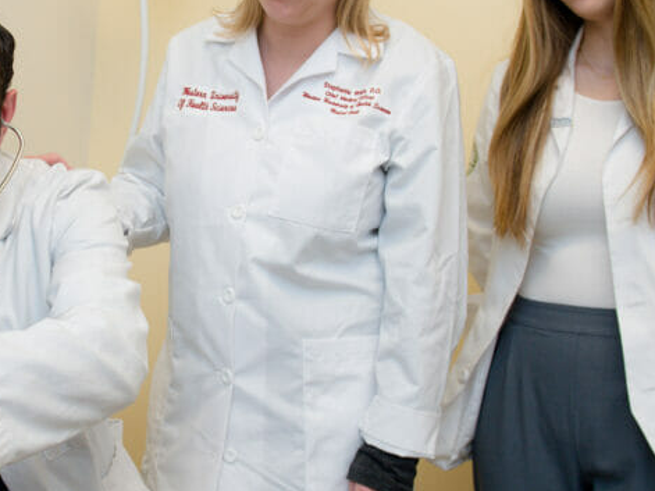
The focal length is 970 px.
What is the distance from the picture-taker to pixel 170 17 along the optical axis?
7.58 ft

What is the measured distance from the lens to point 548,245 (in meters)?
1.66

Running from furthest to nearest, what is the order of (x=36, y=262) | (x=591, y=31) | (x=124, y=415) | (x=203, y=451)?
1. (x=124, y=415)
2. (x=591, y=31)
3. (x=203, y=451)
4. (x=36, y=262)

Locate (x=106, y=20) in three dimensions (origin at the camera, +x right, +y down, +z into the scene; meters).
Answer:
(-0.55, -0.57, 2.37)

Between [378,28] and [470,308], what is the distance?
0.57 meters

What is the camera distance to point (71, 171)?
1321mm

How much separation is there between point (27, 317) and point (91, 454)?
0.19m

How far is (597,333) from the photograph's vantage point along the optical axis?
5.25 feet

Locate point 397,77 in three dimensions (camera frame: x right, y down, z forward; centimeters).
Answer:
(10, -25, 147)

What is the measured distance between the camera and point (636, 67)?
5.26ft

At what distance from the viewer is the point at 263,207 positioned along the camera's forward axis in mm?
1437

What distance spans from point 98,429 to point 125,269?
0.22 m

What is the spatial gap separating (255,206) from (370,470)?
410mm

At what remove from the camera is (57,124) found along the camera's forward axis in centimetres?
225

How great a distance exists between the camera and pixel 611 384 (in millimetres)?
1581

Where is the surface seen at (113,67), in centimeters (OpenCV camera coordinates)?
(-54, -45, 237)

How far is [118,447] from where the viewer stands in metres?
1.30

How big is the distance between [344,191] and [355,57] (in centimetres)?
21

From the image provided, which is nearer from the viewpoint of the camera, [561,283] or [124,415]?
[561,283]

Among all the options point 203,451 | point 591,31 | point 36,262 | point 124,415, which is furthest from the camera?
point 124,415

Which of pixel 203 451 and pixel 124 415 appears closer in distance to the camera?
pixel 203 451

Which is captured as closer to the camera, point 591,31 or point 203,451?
point 203,451

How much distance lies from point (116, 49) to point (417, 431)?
54.5 inches
